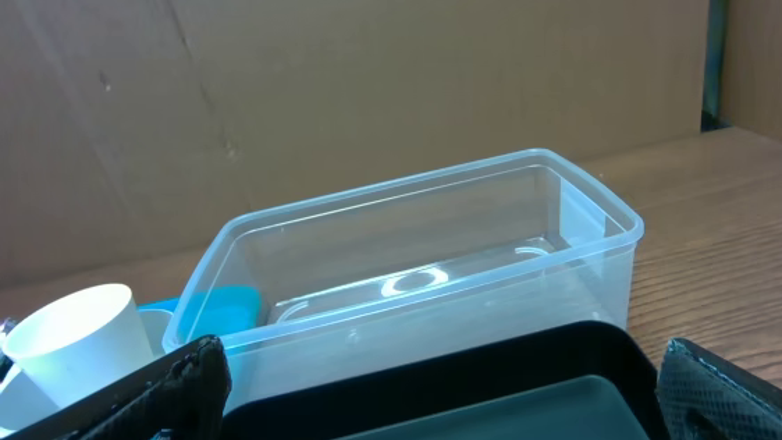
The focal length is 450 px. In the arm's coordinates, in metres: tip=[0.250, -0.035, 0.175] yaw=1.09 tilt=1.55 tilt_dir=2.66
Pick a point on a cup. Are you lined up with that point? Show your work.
Cup: at (78, 346)
Where the gripper would land if it went straight down: below the image
Offset right in the image ≈ -0.258 m
Offset up in the image ≈ 0.149 m
Image right, in the arm's axes = (cos(yaw), sin(yaw)) = (cos(1.09), sin(1.09)) = (0.462, 0.887)
Image up, in the arm's axes = (-sin(yaw), cos(yaw)) = (-0.887, 0.462)
Move = offset right × image right + offset up × image up = -0.258 × (0.462, 0.887) + 0.149 × (-0.887, 0.462) = (-0.251, -0.160) m
New position = tip + move = (0.250, -0.035) + (-0.251, -0.160) = (-0.001, -0.195) m
Distance to move = √((-0.251)² + (-0.160)²) = 0.298 m
Lined up (within 0.02 m)? 0.298 ≥ 0.02, so no
